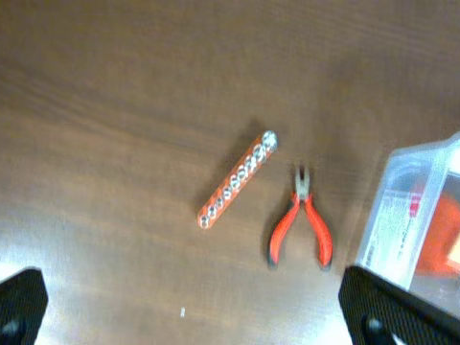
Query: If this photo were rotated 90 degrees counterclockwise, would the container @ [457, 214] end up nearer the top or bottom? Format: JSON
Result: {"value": "top"}
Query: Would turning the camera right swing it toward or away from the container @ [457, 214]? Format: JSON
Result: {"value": "toward"}
